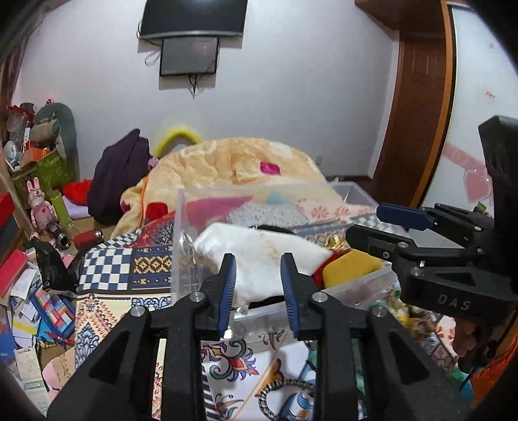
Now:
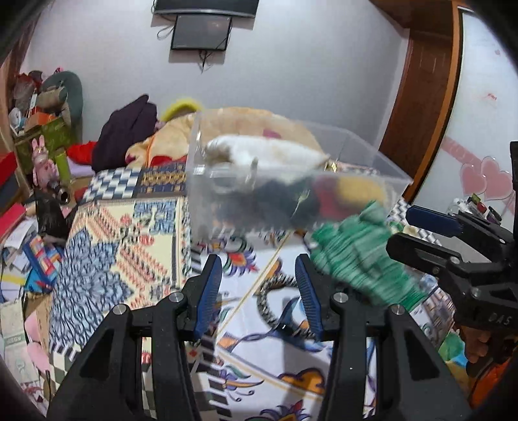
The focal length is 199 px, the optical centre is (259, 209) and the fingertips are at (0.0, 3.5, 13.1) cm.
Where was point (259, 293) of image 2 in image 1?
[260, 395]
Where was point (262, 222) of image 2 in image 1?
[260, 320]
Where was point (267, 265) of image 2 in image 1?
[267, 367]
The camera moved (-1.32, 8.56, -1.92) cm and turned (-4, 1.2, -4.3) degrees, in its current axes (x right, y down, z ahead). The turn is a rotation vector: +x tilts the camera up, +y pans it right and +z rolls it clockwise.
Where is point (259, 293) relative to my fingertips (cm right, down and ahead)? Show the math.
Same point in image 1: (260, 395)
Lens distortion: too large to triangulate
Depth ~ 14.6 cm
Right of the camera ~ 0.0 cm
Down from the camera ~ 6.6 cm
From the fingertips = (right, down, depth) - fingertips = (0.0, 6.6, 14.6) - (0.0, 3.5, 13.1) = (0.0, 3.1, 1.5) cm
Between the fingers? no
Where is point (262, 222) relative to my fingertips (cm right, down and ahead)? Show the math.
Same point in image 1: (260, 320)
Lens distortion: too large to triangulate
Depth ~ 18.1 cm
Right of the camera = (x - centre x) * depth / focal length = (262 - 259) * 18.1 / 199 = 0.3 cm
Down from the camera = (y - centre y) * depth / focal length = (222 - 209) * 18.1 / 199 = 1.2 cm
From the fingertips = (right, down, depth) - fingertips = (0.3, 1.2, 18.1) - (0.0, 3.5, 13.1) = (0.3, -2.3, 5.0) cm
Between the fingers? no
